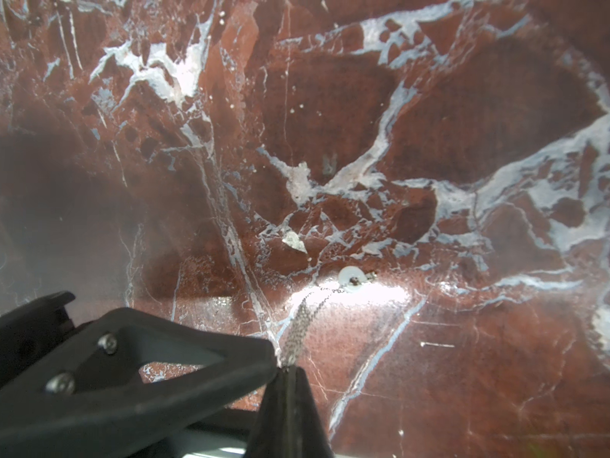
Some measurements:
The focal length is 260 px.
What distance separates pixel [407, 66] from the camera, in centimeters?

13.2cm

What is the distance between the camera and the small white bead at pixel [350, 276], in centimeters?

15.8cm

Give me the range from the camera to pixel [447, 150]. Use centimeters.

13.6cm

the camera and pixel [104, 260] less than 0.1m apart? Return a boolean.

false

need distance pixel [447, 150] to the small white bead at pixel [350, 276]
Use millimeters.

81mm

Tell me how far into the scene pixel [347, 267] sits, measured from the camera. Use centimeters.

15.8cm

